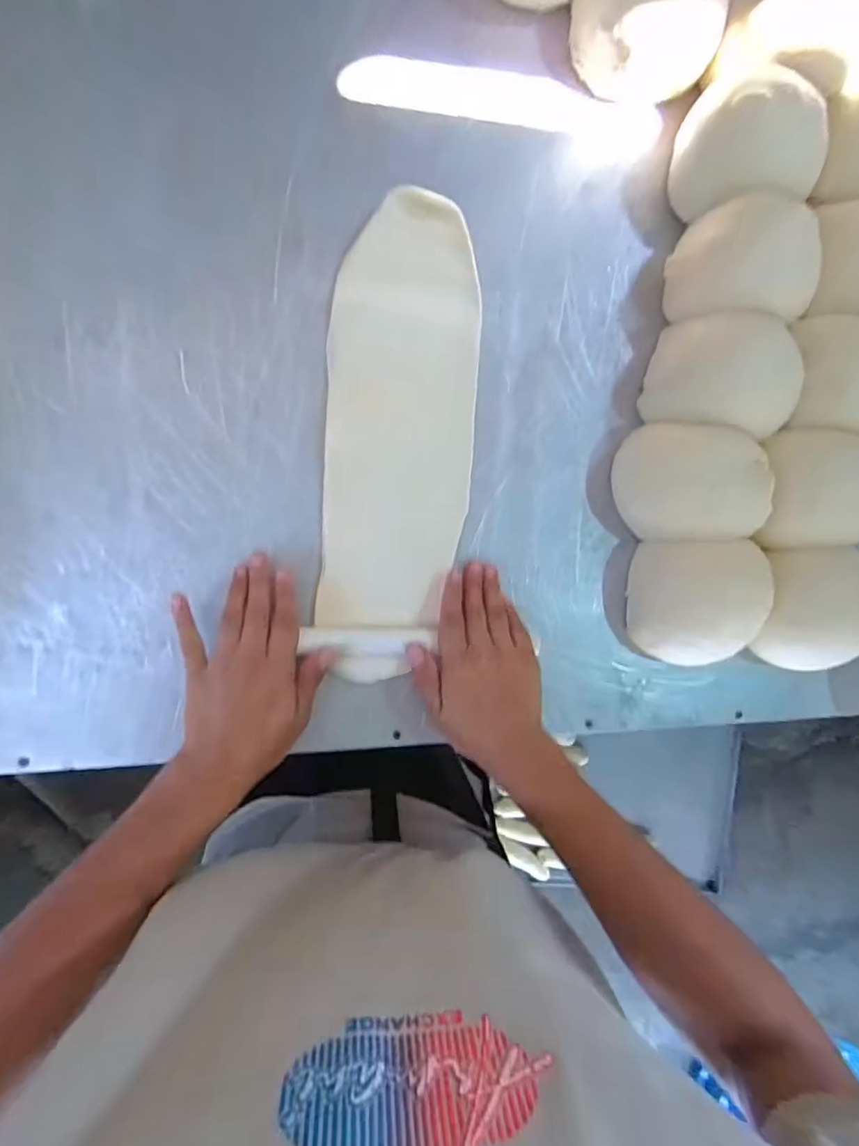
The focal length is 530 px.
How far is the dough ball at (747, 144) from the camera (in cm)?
42.9
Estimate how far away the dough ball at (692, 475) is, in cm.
44.6
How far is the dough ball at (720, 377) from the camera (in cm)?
44.4
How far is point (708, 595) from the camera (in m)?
0.44
